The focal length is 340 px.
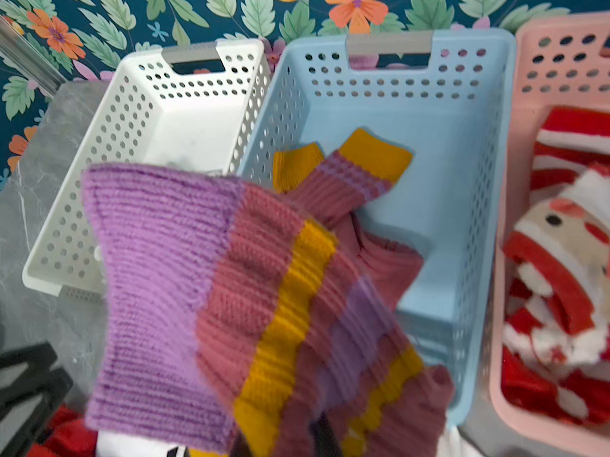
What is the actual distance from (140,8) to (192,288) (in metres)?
0.515

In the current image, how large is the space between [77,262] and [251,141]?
252mm

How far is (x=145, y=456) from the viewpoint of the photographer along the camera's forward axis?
0.992ft

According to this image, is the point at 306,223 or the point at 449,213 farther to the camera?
the point at 449,213

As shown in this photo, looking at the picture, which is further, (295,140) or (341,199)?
(295,140)

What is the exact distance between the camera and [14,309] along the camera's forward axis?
0.418m

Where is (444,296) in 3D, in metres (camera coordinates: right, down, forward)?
(0.121, 0.056, 0.307)

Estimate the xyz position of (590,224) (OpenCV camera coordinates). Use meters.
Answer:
(0.166, -0.002, 0.214)

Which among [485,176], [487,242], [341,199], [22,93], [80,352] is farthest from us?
[22,93]

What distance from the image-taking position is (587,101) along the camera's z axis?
0.342 metres

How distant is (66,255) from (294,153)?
28.2 centimetres

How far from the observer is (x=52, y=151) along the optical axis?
526mm

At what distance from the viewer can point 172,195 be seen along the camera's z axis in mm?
81

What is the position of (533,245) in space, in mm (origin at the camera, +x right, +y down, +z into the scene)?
(139, 10, 221)

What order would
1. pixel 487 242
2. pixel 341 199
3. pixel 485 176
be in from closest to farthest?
pixel 487 242, pixel 485 176, pixel 341 199

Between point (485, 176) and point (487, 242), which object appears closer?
point (487, 242)

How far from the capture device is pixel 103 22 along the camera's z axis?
482 mm

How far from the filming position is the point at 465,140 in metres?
0.356

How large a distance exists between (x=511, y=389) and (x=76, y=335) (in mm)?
434

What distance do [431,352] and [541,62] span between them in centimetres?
25.6

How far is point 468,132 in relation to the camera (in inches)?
14.10

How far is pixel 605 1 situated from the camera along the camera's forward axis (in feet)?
1.123

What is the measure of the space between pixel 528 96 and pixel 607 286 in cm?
20.9
